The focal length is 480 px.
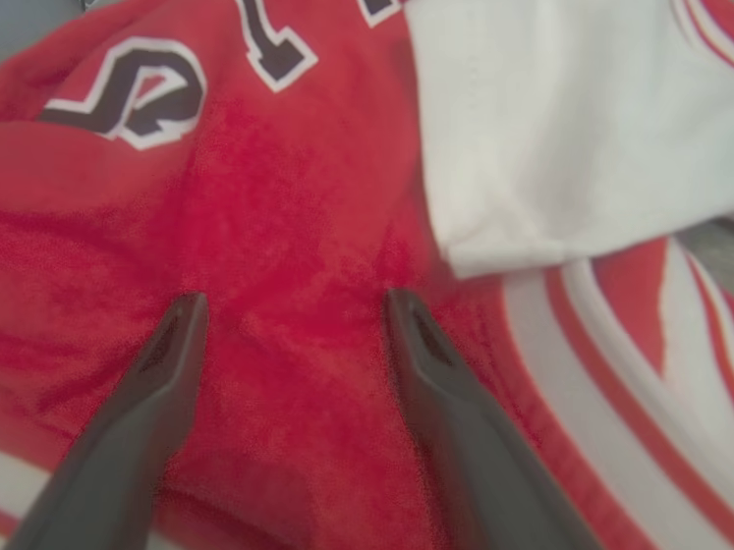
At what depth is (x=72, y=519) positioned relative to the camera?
0.059 m

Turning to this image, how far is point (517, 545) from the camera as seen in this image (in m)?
0.062

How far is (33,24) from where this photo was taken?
2.444ft

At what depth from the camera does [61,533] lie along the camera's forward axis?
0.185 ft

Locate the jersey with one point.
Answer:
(266,188)
